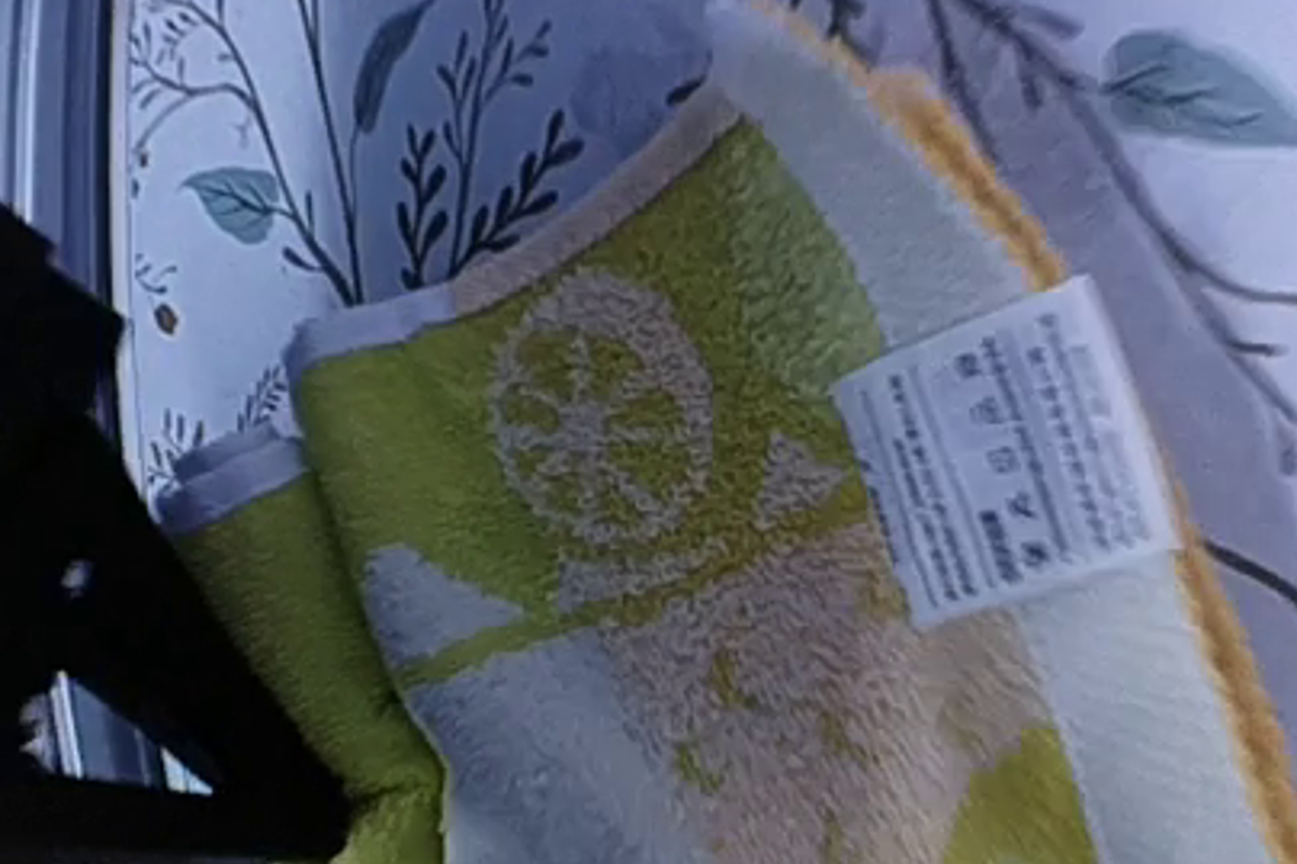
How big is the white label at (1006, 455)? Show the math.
True size ≈ 3.3 cm
Endpoints: (960, 326), (1054, 589)
Size in pixels = √((1054 − 960)² + (589 − 326)²) = 279 px
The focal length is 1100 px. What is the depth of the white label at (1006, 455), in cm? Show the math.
Distance from the camera = focal length × true size ÷ size in pixels = 1100 × 3.3 ÷ 279 = 13.0 cm
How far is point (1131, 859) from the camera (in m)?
0.121
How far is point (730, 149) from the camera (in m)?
0.141
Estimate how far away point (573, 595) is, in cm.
15.1
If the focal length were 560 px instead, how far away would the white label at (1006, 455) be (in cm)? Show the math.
Distance from the camera = focal length × true size ÷ size in pixels = 560 × 3.3 ÷ 279 = 6.6 cm
